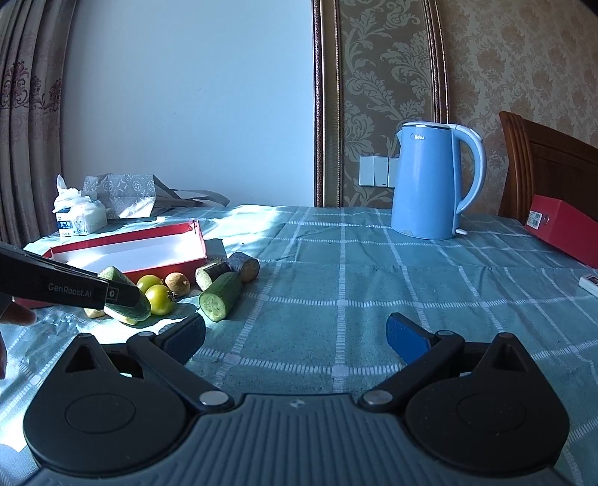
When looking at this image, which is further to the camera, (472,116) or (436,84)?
(472,116)

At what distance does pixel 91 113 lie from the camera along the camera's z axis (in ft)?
2.954

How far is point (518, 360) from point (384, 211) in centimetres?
66.8

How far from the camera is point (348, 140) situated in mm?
767

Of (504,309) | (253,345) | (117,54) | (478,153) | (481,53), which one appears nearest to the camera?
(253,345)

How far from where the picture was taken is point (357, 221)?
0.617 metres

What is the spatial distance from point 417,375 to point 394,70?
874mm

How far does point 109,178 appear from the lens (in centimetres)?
66.4

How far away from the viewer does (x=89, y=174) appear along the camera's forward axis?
1.000 m

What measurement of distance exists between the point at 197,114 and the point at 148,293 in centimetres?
81.8

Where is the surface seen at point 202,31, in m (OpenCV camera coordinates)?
(-0.342, -0.797, 0.750)

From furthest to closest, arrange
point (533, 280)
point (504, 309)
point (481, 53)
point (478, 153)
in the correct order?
point (481, 53)
point (478, 153)
point (533, 280)
point (504, 309)

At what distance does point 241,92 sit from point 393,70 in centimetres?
49.9

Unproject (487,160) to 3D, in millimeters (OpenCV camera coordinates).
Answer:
(658, -305, 762)

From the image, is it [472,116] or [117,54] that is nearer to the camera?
[472,116]

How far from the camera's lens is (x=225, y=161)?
0.912 metres

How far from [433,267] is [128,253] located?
51.7 centimetres

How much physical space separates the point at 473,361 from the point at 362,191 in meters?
0.778

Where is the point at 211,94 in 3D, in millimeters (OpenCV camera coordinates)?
(-297, -539, 839)

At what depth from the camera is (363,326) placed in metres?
0.266

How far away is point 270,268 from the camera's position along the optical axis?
39.3 cm

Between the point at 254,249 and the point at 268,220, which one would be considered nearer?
the point at 254,249

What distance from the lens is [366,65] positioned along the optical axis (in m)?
0.682
